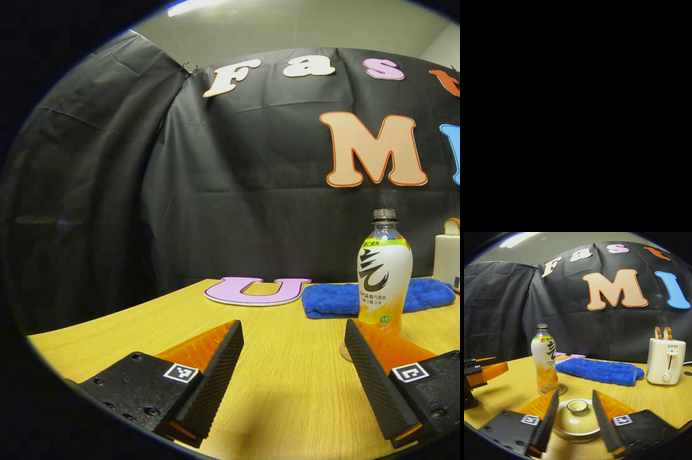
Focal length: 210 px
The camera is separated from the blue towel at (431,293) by 23.5 cm.
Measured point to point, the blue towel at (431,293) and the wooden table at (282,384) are 34.4 cm apart.
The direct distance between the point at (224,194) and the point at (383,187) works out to 52.6 cm.
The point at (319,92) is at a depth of 55.9 cm.
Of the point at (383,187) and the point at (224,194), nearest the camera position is the point at (383,187).
